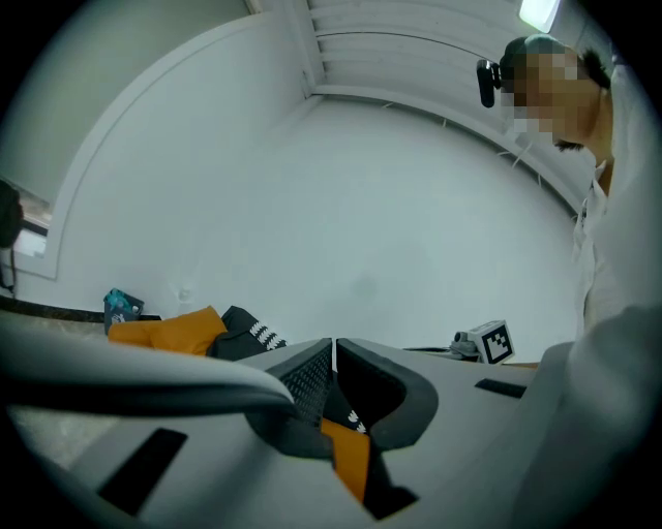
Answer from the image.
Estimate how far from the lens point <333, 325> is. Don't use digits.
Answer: Seventy-six centimetres
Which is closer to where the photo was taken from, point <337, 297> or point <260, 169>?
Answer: Point <337, 297>
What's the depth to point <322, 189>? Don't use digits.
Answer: Ninety-five centimetres
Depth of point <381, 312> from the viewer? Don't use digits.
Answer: Seventy-five centimetres
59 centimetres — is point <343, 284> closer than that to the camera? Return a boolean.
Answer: False
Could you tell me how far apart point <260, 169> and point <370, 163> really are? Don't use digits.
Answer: Eighty-five centimetres
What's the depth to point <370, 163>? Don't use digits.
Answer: Ninety-six centimetres
